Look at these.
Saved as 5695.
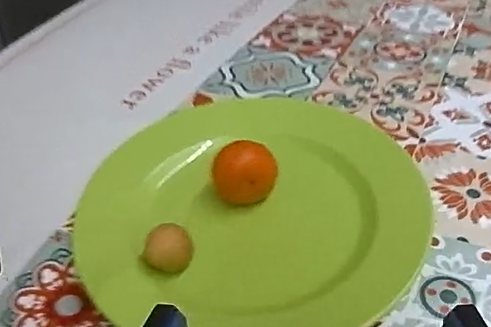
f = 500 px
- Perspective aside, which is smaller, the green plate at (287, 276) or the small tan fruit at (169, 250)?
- the small tan fruit
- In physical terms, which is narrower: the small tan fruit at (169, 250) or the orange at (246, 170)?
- the small tan fruit
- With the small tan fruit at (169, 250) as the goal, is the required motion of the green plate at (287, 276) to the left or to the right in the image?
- left
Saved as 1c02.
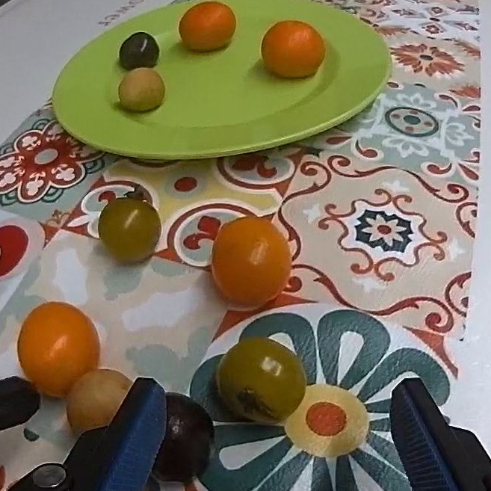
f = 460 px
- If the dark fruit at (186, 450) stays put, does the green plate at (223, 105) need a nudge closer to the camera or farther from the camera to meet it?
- closer
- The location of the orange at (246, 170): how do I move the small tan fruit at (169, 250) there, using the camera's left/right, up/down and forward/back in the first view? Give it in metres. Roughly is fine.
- 0.04 meters to the right, 0.04 meters up, 0.04 meters forward
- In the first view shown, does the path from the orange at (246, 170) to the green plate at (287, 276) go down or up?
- down
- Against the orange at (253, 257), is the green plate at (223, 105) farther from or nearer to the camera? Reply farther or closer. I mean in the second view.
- farther
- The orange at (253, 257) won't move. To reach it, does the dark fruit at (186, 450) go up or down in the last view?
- up
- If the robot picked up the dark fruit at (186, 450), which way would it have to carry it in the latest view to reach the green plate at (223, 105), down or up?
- up
